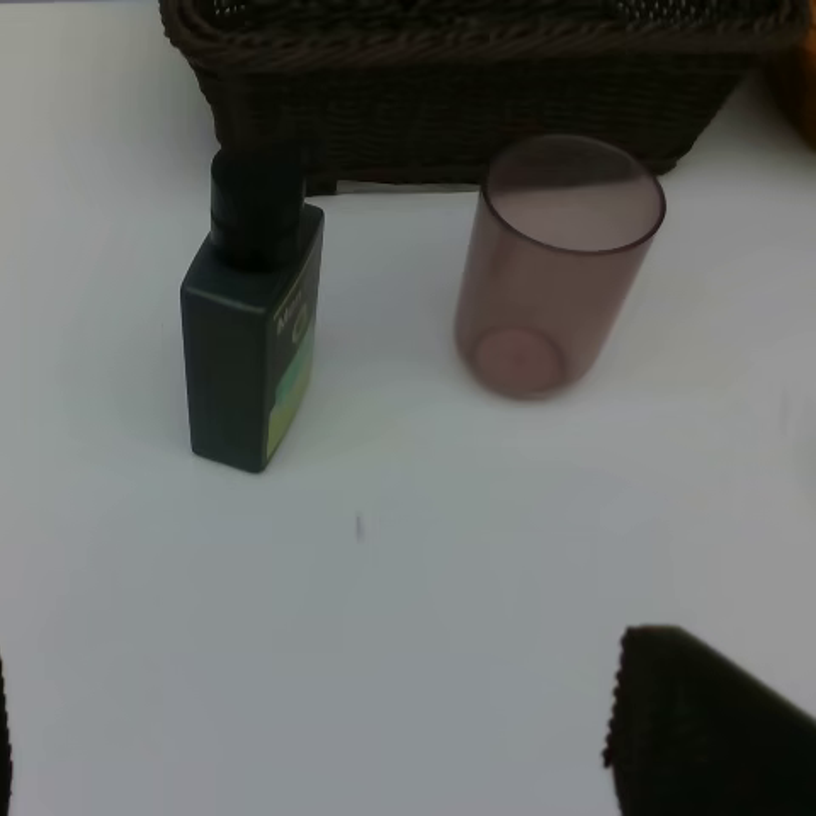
If I poke the bottle at (x=250, y=281) on its left side, will it slide toward the centre of the photo?
Yes.
Which direction, left or right as seen in the image, should the mauve cup at (x=568, y=211) be nudged to get it closer to the bottle at (x=250, y=281)?
Left.
Where would you grab the mauve cup at (x=568, y=211), its left or right side, to pull it in toward the middle of the image?
Left.
